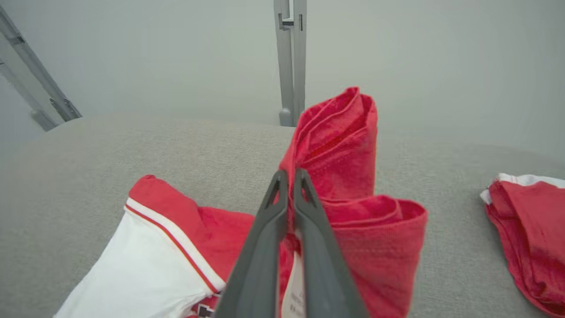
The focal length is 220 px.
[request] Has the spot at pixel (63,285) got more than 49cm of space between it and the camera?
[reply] no
